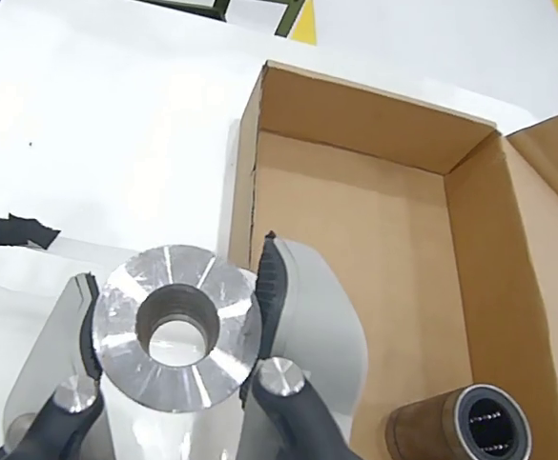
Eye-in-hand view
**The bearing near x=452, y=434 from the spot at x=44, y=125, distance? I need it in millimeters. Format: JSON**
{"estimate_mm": 364}

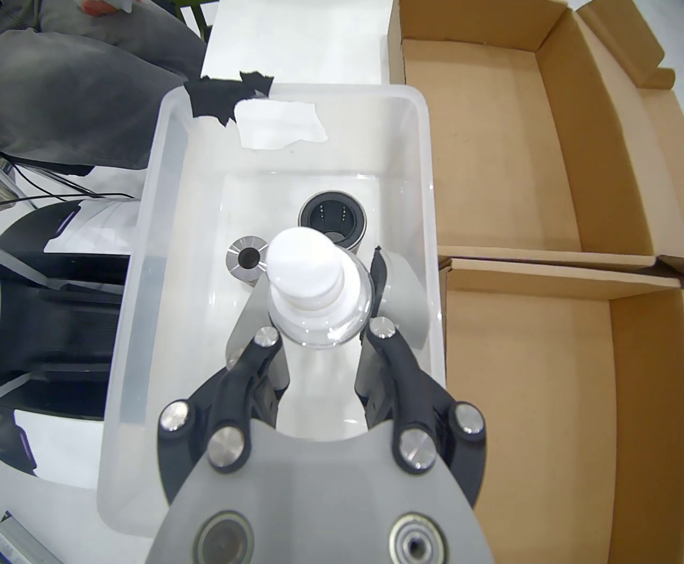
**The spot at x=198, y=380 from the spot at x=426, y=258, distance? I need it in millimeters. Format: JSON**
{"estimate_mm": 226}

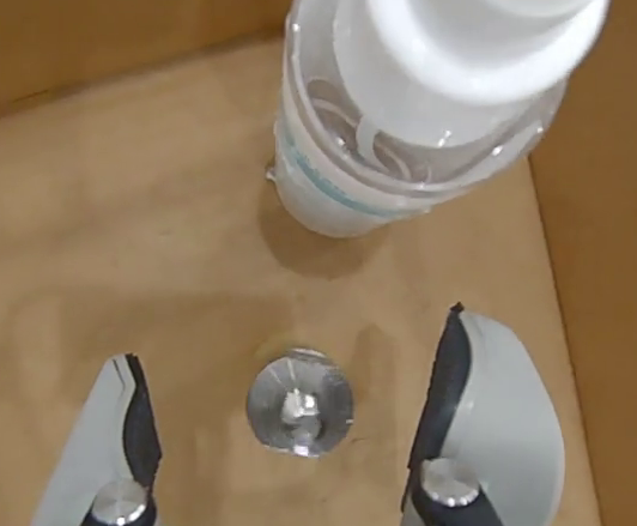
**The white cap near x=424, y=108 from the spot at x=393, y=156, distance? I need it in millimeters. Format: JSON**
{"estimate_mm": 13}

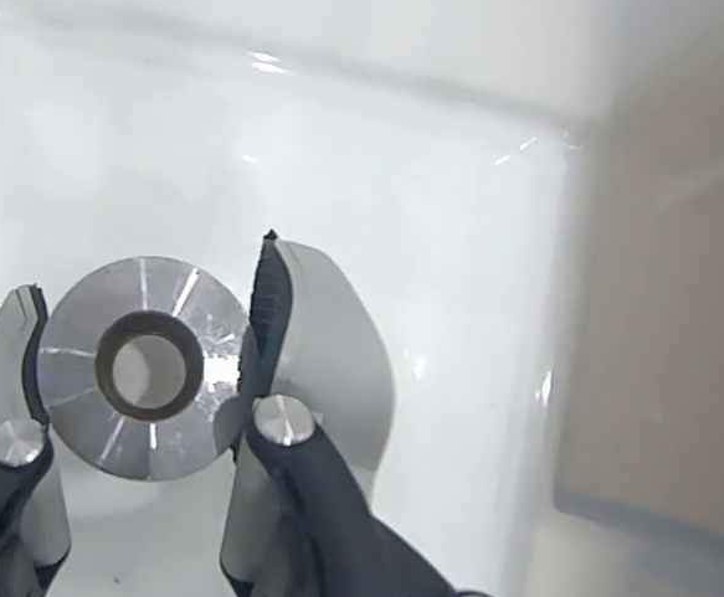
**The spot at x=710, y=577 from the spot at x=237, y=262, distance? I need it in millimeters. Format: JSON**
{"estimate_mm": 120}

